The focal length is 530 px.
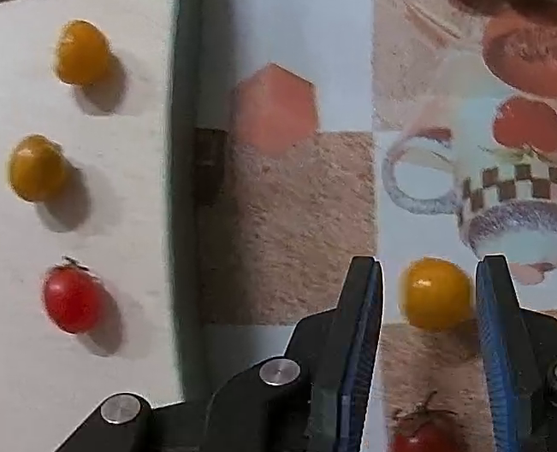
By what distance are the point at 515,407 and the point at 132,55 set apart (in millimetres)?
170

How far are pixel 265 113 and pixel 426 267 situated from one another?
0.08m

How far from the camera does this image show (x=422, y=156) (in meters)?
0.17

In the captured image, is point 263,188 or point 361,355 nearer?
point 361,355

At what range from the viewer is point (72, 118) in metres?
0.18

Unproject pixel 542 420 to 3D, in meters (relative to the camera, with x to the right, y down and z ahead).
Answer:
(0.037, 0.031, 0.068)

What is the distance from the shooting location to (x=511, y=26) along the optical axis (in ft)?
0.56

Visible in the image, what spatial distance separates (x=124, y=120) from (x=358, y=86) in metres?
0.08

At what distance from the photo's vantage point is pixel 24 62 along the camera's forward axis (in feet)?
0.62

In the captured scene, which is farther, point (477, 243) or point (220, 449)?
point (477, 243)

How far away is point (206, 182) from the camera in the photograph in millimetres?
179

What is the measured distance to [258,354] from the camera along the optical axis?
0.564 feet

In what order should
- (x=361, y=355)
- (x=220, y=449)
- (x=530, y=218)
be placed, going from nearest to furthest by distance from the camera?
(x=220, y=449) → (x=361, y=355) → (x=530, y=218)

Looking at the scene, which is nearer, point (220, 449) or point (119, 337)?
point (220, 449)

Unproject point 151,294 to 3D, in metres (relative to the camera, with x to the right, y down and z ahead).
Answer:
(-0.043, 0.023, 0.172)

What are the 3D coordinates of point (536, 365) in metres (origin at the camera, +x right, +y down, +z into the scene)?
(0.039, 0.024, 0.075)

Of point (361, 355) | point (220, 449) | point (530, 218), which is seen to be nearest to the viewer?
point (220, 449)

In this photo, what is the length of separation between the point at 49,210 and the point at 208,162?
0.204 feet

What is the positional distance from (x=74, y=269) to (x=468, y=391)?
13.3cm

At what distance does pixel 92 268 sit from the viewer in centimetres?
17.5

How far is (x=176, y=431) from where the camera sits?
0.08m

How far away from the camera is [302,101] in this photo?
0.584 ft

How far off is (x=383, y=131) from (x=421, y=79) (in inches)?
0.93
